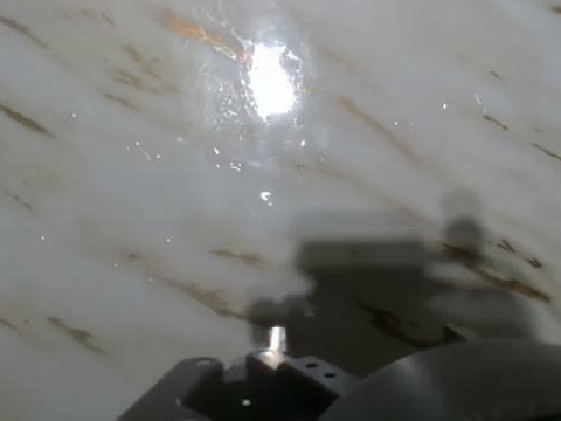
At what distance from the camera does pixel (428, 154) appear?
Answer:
42.5 centimeters.
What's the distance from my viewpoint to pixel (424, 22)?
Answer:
41.3 centimeters.
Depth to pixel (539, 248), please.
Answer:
43.4 centimeters.
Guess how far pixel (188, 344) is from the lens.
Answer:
44.3 centimeters.
